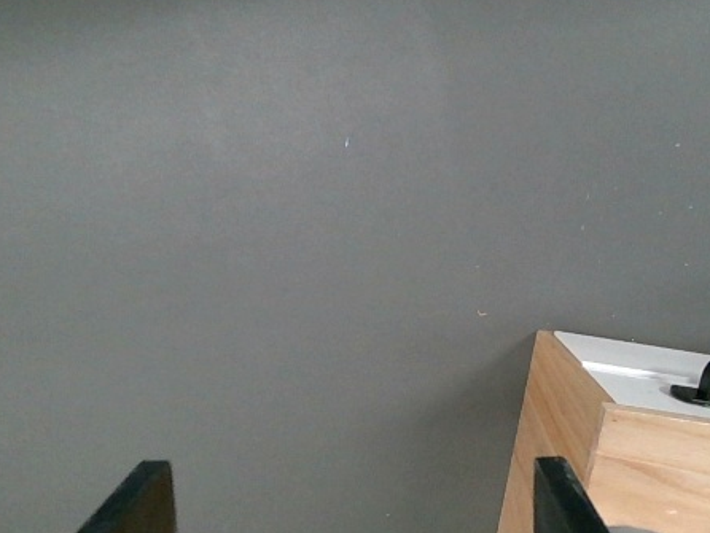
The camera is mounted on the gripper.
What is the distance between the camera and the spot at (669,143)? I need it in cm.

55

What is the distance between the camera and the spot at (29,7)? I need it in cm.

58

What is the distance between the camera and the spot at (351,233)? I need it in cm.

59

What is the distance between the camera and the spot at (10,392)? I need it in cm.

64

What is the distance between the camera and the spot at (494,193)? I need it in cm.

57

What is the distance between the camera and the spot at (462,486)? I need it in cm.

61

